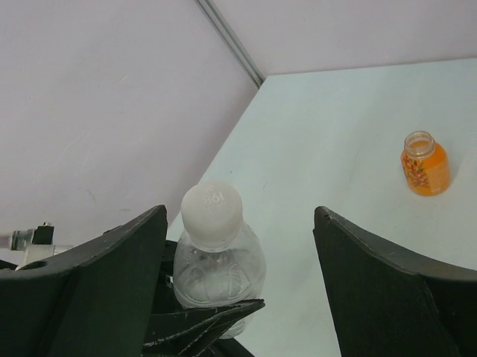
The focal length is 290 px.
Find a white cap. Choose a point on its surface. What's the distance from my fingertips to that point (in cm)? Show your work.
Where the fingertips would meet: pixel (239, 213), depth ≈ 14.9 cm
White cap: pixel (211, 208), depth ≈ 15.7 cm
Ahead = object depth − fingertip depth = 15.7 − 14.9 = 0.8 cm
Right of the fingertips ≈ -1.5 cm
Down from the fingertips ≈ -0.2 cm
Distance = √(ahead² + right² + down²) = √(0.8² + (-1.5)² + (-0.2)²) = 1.7 cm
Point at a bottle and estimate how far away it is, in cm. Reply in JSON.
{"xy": [425, 161], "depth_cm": 42.7}
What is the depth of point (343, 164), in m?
0.617
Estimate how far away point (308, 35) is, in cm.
75.6
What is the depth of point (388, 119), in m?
0.614
